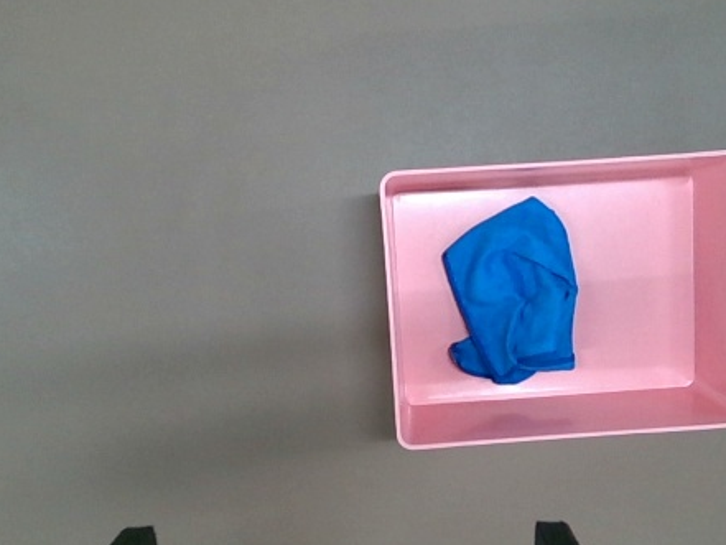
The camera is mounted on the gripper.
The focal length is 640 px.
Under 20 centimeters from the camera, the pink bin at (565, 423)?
no
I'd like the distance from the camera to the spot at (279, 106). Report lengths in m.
The camera is 0.627 meters from the spot at (279, 106).
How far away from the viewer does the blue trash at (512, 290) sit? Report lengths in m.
0.614 meters, roughly.
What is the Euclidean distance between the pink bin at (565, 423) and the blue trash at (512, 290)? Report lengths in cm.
It comes to 13.5 centimeters.
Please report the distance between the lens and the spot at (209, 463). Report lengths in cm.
The camera is 65.7 centimeters from the spot at (209, 463).
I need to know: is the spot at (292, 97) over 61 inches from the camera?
no
